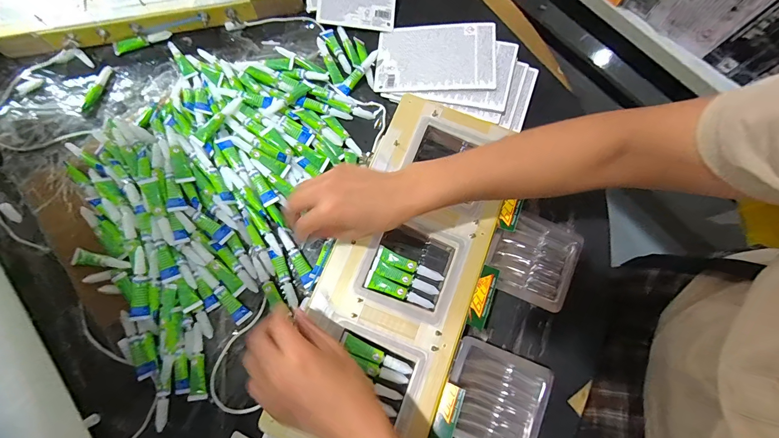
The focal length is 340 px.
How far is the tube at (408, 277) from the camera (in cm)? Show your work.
Edge pixels: (372, 263), (437, 294)
Physical span ≈ 8.4 cm
Apparent span = √((437 − 372)² + (294 − 263)²) = 72 px
Distance = focal length × physical span ÷ apparent span = 340 × 8.4 ÷ 72 = 39.7 cm
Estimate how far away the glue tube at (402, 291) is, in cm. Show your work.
Edge pixels: (366, 278), (434, 308)
Physical span ≈ 8.5 cm
Apparent span = √((434 − 366)² + (308 − 278)²) = 74 px
Distance = focal length × physical span ÷ apparent span = 340 × 8.5 ÷ 74 = 39.1 cm
